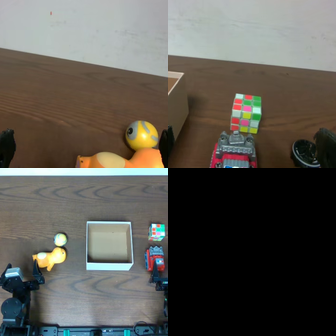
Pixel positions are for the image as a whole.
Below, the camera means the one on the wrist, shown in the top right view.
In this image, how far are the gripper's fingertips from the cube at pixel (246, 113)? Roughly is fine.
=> About 8 inches straight-line.
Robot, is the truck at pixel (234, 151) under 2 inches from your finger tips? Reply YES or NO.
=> NO
